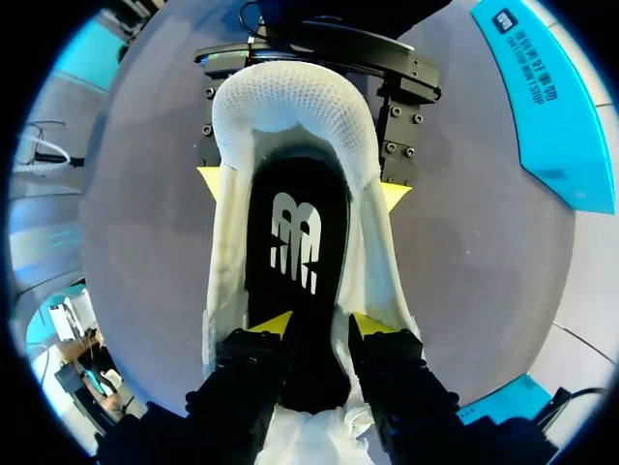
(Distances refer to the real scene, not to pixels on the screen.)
1. Checking: how far is the spot at [397, 240] from the spot at [429, 188]?
Approx. 5.5 cm.
2. What's the camera's distance to the spot at [429, 188]?
Approx. 15.5 cm.
3. How far away from the viewer does the spot at [165, 184] sit?
Approx. 14.5 cm.
4. Would you say the spot at [161, 198] sits under 30 cm away from the camera? Return a boolean.
True
